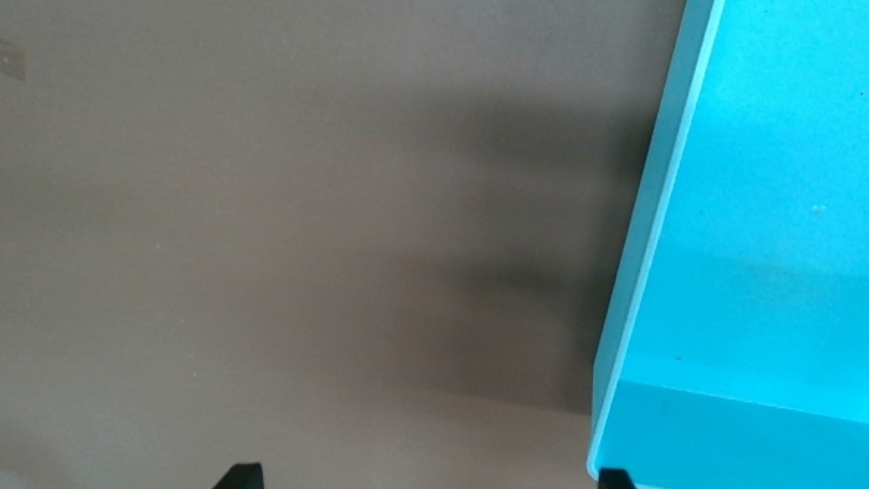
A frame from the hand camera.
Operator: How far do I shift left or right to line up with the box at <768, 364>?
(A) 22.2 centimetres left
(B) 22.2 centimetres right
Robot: (B) 22.2 centimetres right
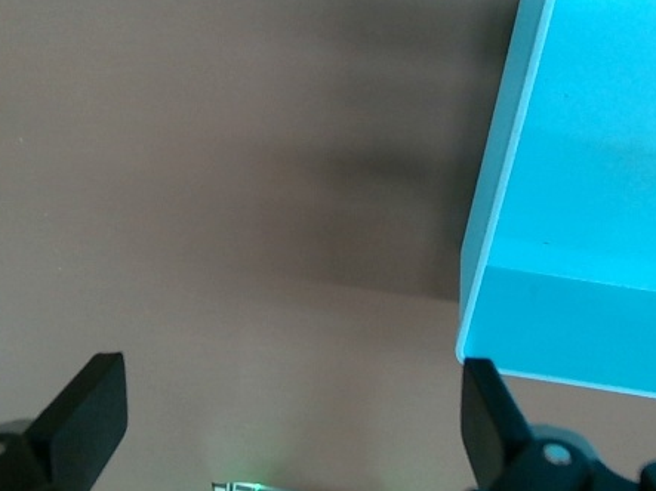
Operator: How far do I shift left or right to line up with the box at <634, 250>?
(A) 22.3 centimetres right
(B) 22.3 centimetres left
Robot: (A) 22.3 centimetres right
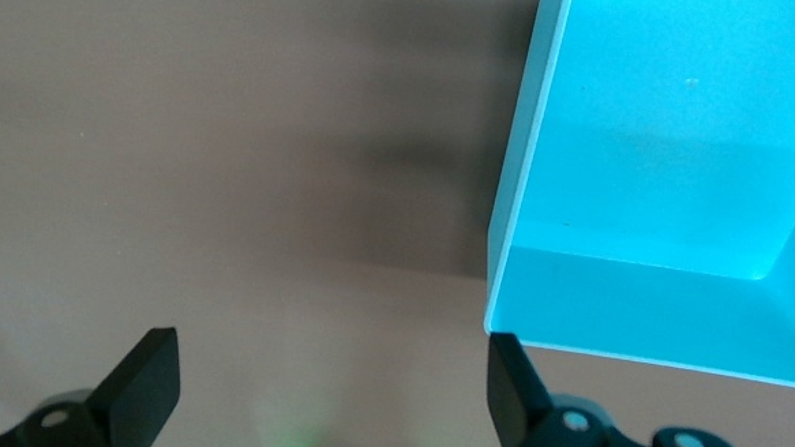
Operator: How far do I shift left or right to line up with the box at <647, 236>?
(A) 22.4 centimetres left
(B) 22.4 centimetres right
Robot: (B) 22.4 centimetres right
